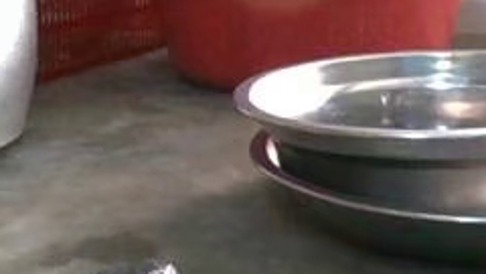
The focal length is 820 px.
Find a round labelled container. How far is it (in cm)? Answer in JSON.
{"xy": [280, 5], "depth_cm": 52.7}
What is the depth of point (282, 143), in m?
0.31
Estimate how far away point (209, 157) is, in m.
0.43
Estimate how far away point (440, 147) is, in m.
0.26
